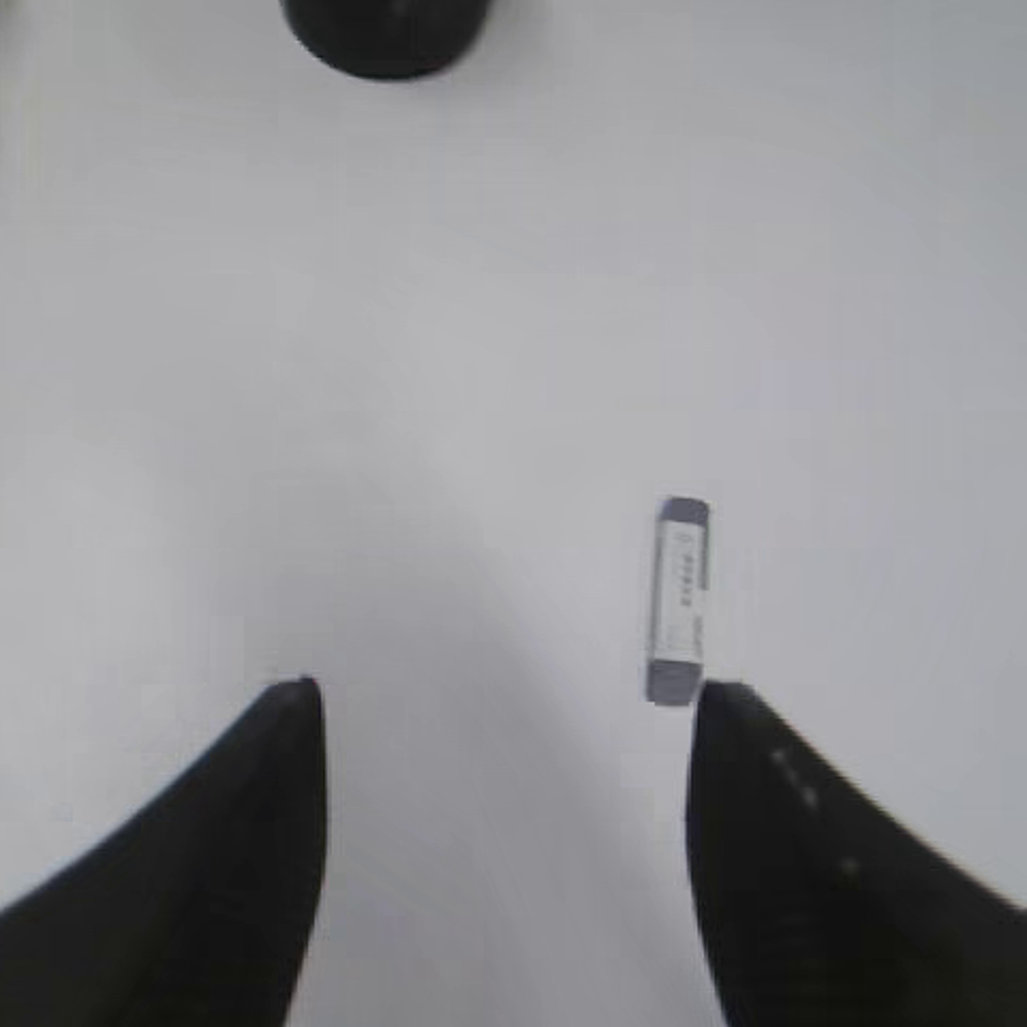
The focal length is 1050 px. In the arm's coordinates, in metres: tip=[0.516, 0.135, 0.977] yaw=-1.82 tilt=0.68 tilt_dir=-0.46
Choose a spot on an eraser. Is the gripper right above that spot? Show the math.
Eraser: pixel (677, 602)
Going straight down, the gripper lands at: (380, 776)
Offset right in the picture ~ 0.086 m
Offset up in the picture ~ 0.051 m
Picture right, in the arm's axes = (cos(yaw), sin(yaw)) = (cos(-1.82), sin(-1.82)) = (-0.247, -0.969)
Picture up, in the arm's axes = (-sin(yaw), cos(yaw)) = (0.969, -0.247)
Move = offset right * picture right + offset up * picture up = 0.086 * (-0.247, -0.969) + 0.051 * (0.969, -0.247) = (0.028, -0.096) m
New position = tip + move = (0.516, 0.135) + (0.028, -0.096) = (0.544, 0.039) m
Distance to move = sqrt(0.028**2 + (-0.096)**2) = 0.100 m
Lined up (within 0.02 m)? 0.100 >= 0.02, so no
